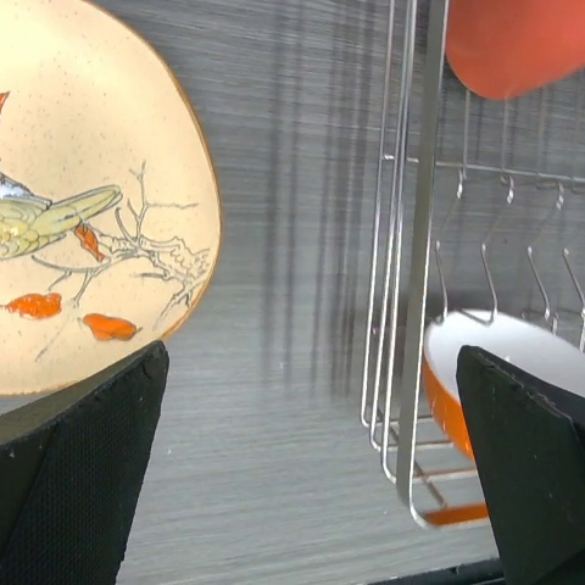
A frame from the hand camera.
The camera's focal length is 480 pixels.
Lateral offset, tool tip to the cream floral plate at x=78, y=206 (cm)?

12.9 cm to the left, roughly.

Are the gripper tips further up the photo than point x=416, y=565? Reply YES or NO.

YES.

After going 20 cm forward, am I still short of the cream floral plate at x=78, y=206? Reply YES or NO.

NO

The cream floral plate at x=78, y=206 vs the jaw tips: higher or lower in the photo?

In the photo, the cream floral plate at x=78, y=206 appears higher than the jaw tips.

